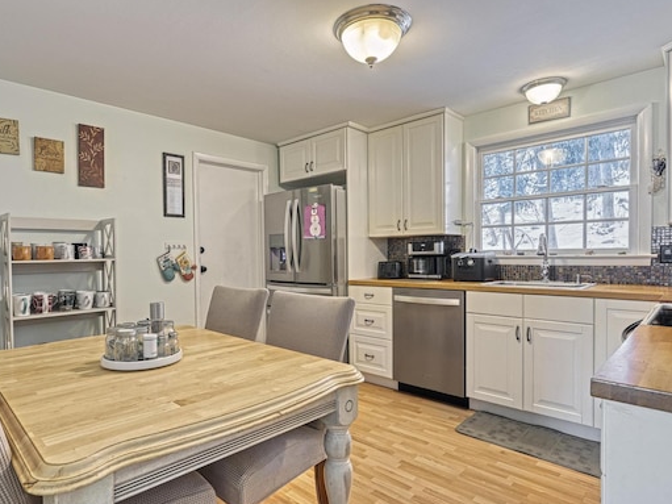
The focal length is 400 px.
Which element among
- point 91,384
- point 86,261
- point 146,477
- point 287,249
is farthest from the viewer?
point 287,249

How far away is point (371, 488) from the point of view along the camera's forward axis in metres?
1.88

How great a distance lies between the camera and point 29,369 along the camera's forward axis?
49.4 inches

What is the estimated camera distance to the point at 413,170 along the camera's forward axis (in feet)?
11.2

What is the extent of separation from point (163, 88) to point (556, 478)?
3211 mm

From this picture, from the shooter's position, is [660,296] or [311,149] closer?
[660,296]

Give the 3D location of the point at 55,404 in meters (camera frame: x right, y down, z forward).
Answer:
(-0.71, 0.39, 0.95)

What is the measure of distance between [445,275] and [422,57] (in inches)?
69.5

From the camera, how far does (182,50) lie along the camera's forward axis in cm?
217

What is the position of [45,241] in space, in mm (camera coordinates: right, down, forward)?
(-1991, -72, 2596)

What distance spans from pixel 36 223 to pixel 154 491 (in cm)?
224

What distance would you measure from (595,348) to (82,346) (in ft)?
8.64

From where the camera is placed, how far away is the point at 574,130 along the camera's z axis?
3.00 metres

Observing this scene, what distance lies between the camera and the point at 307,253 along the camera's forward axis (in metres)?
3.54

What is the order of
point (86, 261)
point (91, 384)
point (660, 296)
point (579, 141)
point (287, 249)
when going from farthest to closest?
point (287, 249)
point (579, 141)
point (86, 261)
point (660, 296)
point (91, 384)

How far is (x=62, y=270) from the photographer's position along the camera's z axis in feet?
8.73

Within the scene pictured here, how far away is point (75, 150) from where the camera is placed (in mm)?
2734

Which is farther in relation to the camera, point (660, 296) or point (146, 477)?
point (660, 296)

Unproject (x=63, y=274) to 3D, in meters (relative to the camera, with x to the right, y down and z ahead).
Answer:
(-1.92, 0.16, 2.67)

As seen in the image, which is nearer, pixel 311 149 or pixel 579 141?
pixel 579 141

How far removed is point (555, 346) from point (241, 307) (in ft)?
6.17

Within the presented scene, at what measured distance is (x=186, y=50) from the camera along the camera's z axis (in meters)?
2.17

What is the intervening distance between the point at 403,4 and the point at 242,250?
2588 mm
